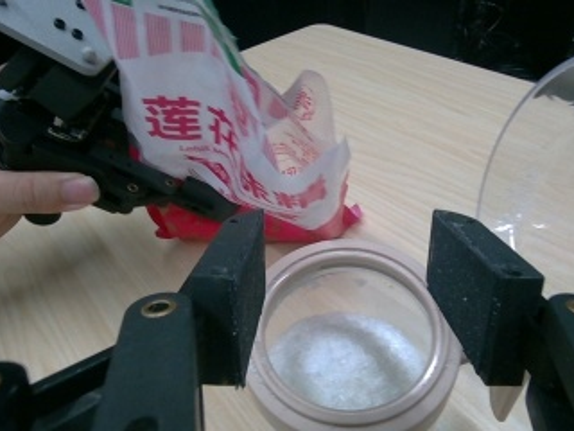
Operator: How far away does the spot at pixel 431,209 sit from the point where this was shot?
Robot: ~30.3 centimeters
Operator: What's the distance between the spot at pixel 243,96 and the spot at pixel 198,155?
Robot: ~4.6 centimeters
Operator: Camera-to-spot at pixel 533,103 range?
Robot: ~10.7 centimeters
Operator: Calculate the distance from the spot at pixel 139,228 to the spot at pixel 201,176.
Robot: ~12.4 centimeters
